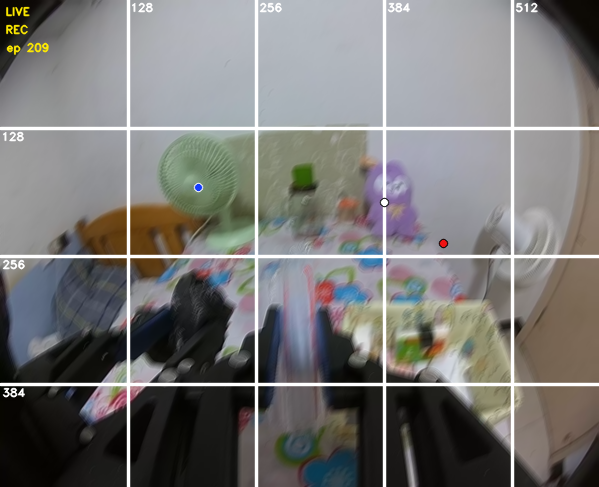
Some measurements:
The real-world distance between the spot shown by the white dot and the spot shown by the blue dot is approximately 459 mm.
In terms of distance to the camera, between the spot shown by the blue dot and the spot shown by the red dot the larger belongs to the spot shown by the red dot.
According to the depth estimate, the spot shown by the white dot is 555 mm from the camera.
